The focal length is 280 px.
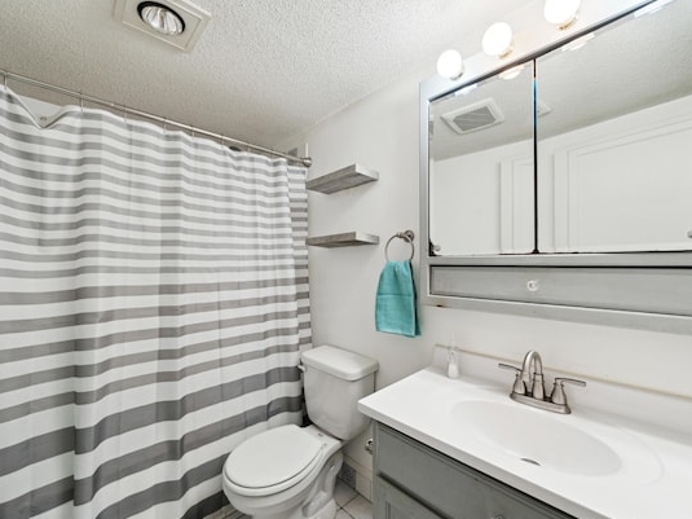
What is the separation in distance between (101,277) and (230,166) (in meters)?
0.80

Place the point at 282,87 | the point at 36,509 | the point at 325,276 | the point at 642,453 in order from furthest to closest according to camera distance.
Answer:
the point at 325,276 > the point at 282,87 > the point at 36,509 > the point at 642,453

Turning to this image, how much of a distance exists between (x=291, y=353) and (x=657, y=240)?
1.59 metres

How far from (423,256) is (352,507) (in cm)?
135

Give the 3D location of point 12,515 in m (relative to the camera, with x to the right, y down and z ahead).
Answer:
(-1.13, 0.87, 0.96)

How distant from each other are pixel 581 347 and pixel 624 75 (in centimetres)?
81

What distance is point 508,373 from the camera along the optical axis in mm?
1031

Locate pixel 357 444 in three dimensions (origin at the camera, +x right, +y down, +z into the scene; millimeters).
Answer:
(64, 1018, 1542)

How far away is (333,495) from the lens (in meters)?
1.46

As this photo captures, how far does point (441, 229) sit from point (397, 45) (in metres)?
0.80

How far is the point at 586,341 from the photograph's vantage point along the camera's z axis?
2.90 feet

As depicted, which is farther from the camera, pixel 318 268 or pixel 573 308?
pixel 318 268

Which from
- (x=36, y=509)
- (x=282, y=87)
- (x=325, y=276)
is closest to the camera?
(x=36, y=509)

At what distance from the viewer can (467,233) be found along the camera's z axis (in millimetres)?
1102

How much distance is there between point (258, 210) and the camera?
164 cm

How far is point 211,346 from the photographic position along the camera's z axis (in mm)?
1412

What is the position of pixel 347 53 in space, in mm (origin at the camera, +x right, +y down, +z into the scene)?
(6, -892, 1256)

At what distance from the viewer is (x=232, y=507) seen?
1.47 meters

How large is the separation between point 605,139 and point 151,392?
1.90m

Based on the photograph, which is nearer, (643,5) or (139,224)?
(643,5)

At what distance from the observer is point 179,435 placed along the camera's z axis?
4.16ft

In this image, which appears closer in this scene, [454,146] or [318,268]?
[454,146]

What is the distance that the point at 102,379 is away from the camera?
43.3 inches
